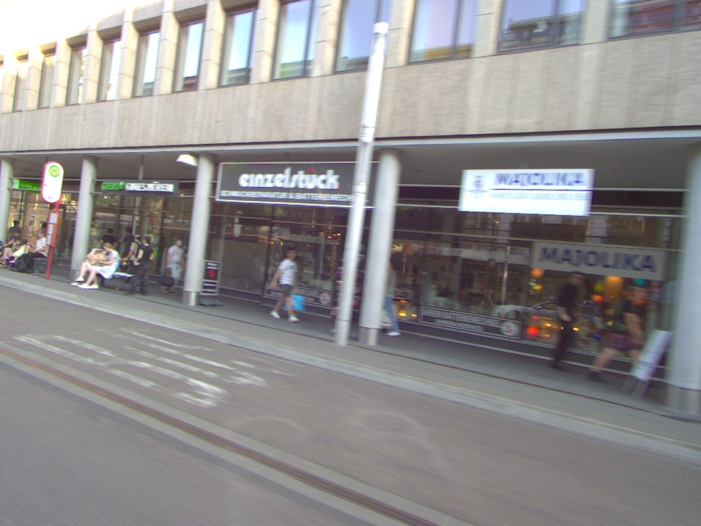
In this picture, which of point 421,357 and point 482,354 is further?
point 482,354

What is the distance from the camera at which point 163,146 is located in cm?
1169

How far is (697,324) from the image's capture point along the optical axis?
6.74 m

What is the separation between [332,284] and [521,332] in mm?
5219

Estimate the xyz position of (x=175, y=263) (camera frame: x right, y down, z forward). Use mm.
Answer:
(-5345, 8, 13393)

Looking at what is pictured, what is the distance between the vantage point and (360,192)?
850 centimetres

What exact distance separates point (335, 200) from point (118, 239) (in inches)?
471

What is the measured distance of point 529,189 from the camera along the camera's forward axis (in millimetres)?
7993

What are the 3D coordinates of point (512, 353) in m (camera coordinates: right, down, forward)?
(3.80, 2.05, 10.76)

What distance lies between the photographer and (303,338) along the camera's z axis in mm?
8714

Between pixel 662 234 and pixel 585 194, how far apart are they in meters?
3.49

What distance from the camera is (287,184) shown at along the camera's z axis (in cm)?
1027

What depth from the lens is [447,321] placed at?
37.9 feet

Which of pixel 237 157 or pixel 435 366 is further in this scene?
pixel 237 157

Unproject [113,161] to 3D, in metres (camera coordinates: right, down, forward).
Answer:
(-7.67, -3.15, 14.16)

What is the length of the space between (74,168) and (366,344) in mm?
14082

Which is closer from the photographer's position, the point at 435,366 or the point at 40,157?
the point at 435,366

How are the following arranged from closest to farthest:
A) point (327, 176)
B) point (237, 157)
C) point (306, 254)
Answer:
1. point (327, 176)
2. point (237, 157)
3. point (306, 254)

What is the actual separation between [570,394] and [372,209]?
15.6 feet

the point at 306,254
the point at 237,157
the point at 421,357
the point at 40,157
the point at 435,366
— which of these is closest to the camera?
the point at 435,366

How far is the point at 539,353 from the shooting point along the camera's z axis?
10.6 m

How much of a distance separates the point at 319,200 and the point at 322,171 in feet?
2.00

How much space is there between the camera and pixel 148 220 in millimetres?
23512
